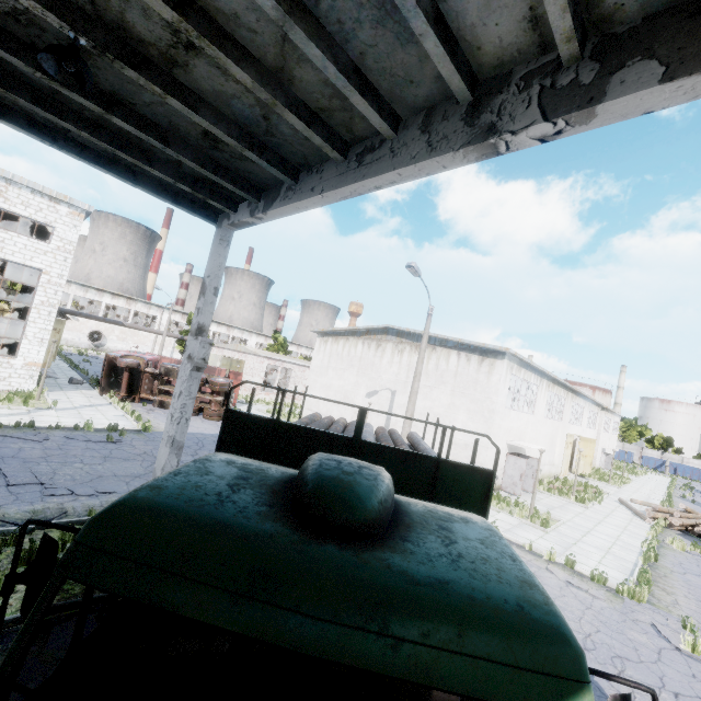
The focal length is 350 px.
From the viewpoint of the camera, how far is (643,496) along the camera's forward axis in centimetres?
3128

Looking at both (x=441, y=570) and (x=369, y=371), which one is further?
(x=369, y=371)

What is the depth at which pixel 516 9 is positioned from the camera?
3346 millimetres

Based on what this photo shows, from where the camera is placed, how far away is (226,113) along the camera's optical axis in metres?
5.42

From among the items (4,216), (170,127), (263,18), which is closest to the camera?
(263,18)

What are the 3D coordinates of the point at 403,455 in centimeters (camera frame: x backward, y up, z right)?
(-414, -124, 63)

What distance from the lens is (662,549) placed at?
16500 millimetres

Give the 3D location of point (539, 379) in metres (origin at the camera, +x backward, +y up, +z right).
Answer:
(-24.45, -2.03, 13.18)

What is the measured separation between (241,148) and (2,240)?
2115 centimetres

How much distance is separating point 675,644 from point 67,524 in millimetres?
14787

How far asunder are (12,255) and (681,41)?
2646 centimetres

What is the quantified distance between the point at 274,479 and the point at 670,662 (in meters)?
11.1

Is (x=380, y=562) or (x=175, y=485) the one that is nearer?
(x=380, y=562)

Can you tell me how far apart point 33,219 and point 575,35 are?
1015 inches

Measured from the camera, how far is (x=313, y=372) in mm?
30391

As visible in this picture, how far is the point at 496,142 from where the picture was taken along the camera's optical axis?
3.92 m

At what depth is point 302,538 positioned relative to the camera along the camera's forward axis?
2.12 m

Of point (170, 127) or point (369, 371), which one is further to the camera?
point (369, 371)

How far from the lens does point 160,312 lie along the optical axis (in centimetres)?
6172

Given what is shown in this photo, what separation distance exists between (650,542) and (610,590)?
23.1 ft

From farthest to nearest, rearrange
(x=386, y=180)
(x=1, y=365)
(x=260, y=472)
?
1. (x=1, y=365)
2. (x=386, y=180)
3. (x=260, y=472)

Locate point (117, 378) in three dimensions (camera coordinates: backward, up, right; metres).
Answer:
(-23.11, -1.84, -15.35)

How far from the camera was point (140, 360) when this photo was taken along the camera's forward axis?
23922mm
